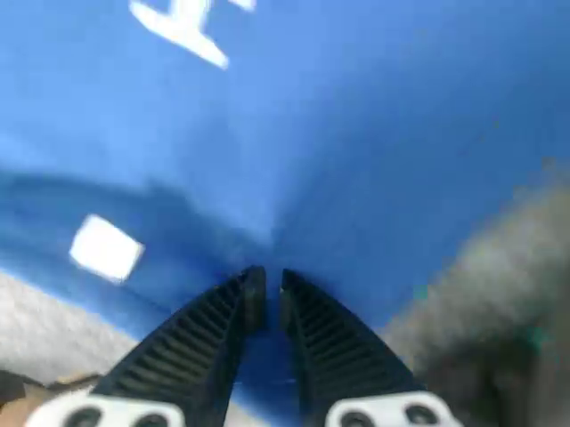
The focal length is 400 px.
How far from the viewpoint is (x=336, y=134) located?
0.369 feet

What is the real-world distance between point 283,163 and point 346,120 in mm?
23

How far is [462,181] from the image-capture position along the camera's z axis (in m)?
0.11

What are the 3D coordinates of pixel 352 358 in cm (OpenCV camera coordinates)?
(1.3, 3.2, 9.1)

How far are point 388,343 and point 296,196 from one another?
88 millimetres

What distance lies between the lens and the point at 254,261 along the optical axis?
0.14 metres

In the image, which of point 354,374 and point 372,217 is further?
point 372,217

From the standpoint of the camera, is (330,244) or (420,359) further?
(420,359)

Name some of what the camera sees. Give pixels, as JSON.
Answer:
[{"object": "blue shirt", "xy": [374, 133]}]

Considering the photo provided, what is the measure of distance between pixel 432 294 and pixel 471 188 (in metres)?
0.05

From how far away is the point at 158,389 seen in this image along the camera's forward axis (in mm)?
81

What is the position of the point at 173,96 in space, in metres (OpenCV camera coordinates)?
(-0.035, -0.034, 0.117)

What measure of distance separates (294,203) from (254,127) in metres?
0.03

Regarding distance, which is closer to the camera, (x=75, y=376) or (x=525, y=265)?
(x=525, y=265)

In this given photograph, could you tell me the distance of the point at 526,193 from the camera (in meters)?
0.11

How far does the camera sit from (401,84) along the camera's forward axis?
101mm

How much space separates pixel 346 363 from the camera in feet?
0.29

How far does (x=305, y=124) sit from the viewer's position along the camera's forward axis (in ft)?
0.37
